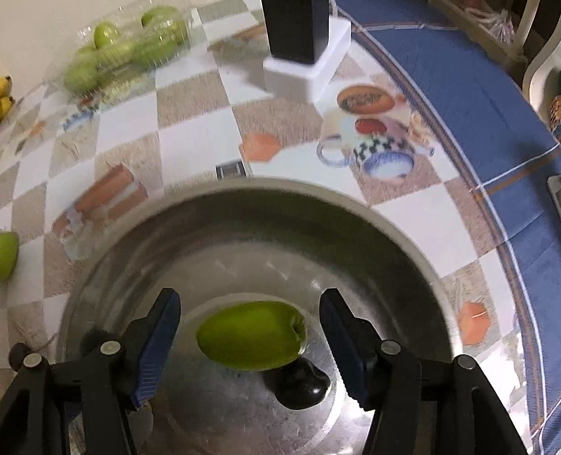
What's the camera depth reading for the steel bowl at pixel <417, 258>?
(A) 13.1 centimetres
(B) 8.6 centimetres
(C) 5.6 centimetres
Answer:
A
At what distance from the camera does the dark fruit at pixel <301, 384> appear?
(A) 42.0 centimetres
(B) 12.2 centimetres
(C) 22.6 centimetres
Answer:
B
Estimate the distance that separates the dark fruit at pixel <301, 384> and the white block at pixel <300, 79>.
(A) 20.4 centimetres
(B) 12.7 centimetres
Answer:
A
